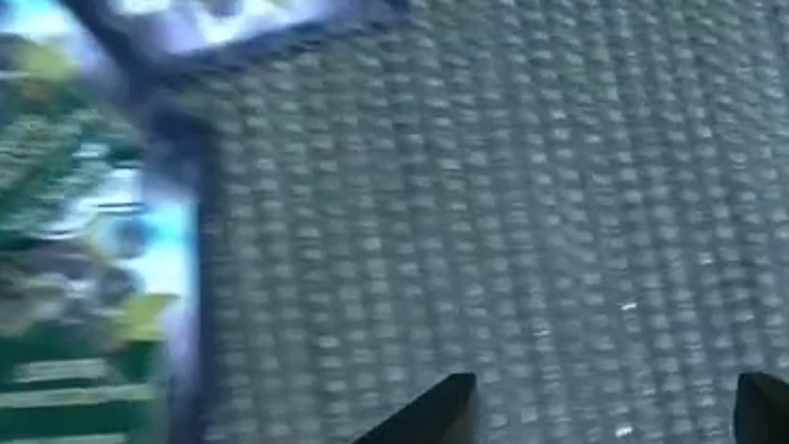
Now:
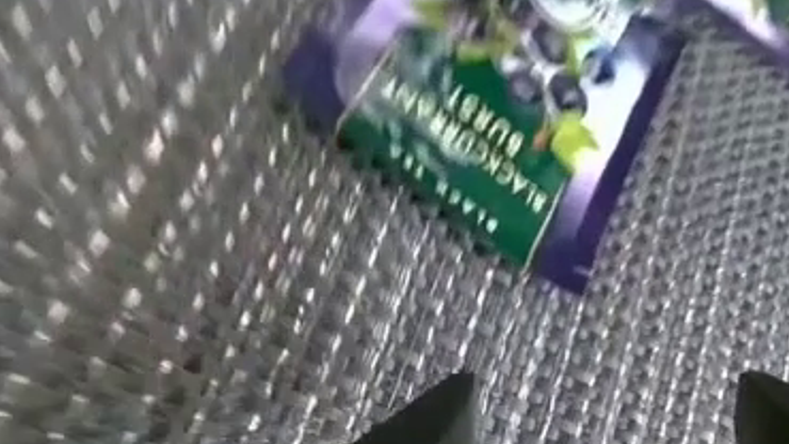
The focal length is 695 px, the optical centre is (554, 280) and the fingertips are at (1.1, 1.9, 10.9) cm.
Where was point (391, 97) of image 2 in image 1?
out of view
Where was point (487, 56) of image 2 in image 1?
[27, 321]
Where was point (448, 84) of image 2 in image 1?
[12, 367]
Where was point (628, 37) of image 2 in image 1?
[150, 177]
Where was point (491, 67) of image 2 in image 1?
[35, 326]
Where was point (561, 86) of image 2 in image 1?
[104, 286]
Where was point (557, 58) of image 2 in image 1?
[86, 266]
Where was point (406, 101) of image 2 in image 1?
out of view
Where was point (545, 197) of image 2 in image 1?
[152, 378]
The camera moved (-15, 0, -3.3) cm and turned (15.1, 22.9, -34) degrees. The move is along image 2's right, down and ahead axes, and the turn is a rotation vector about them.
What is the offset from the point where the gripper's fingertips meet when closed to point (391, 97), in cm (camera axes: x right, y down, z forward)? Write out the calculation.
Same point in image 1: out of view, so can't triangulate
Estimated depth ~ 12.4 cm
Right of the camera = (x - centre x) * depth / focal length = (391 - 554) * 12.4 / 695 = -2.9 cm
Down from the camera = (y - centre y) * depth / focal length = (97 - 280) * 12.4 / 695 = -3.3 cm
Offset = (right, down, depth) - fingertips = (-2.9, -3.3, 12.4) - (1.1, 1.9, 10.9) = (-4.0, -5.2, 1.5) cm
Between the fingers? no
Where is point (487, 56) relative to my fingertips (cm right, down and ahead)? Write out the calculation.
Same point in image 1: (27, 321)
Lens distortion: small
Corrected for the turn = (27, 321) rotated by (-15.1, -22.9, 34) degrees = (-553, -11)
Parallax in x = -553 - 487 = -1040 px
Pixels from centre = -553 - 554 = -1107 px
Depth = (focal length * move right - pixels from centre * move ahead) / parallax = (695 * (-15) - (-1107) * (-3.3)) / (-1040) = (-10425 - 3653.1) / (-1040) = -14078.1 / (-1040) = 13.5 cm
Right of the camera = (x - centre x) * depth / focal length = (487 - 554) * 13.5 / 695 = -1.3 cm
Down from the camera = (y - centre y) * depth / focal length = (56 - 280) * 13.5 / 695 = -4.4 cm
Offset = (right, down, depth) - fingertips = (-1.3, -4.4, 13.5) - (1.1, 1.9, 10.9) = (-2.4, -6.3, 2.6) cm
Between the fingers? no
